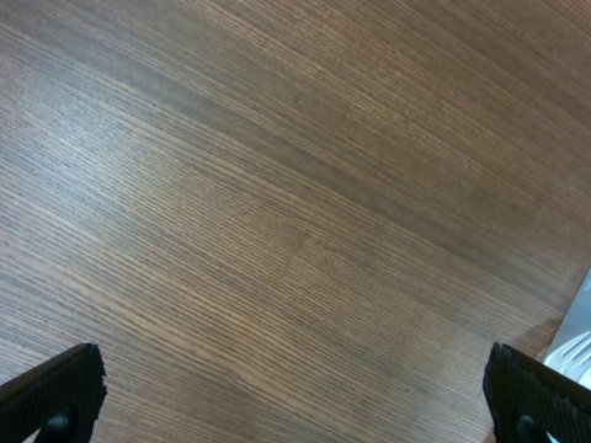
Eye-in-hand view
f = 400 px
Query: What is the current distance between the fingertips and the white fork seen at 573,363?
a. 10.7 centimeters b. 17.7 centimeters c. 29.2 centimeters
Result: c. 29.2 centimeters
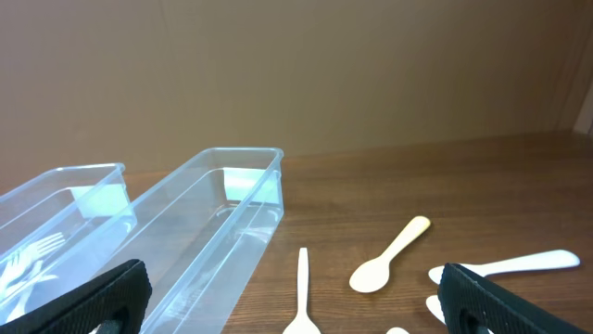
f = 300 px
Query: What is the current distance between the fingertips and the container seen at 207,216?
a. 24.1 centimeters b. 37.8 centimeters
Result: b. 37.8 centimeters
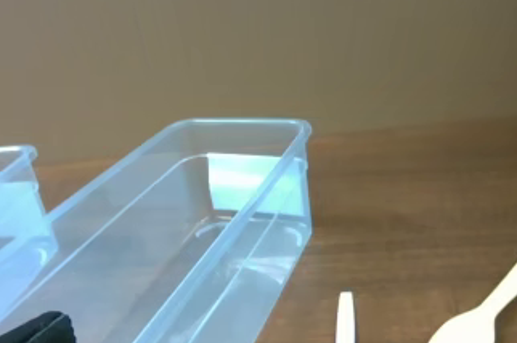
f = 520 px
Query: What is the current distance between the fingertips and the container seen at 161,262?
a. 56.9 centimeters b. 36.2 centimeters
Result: b. 36.2 centimeters
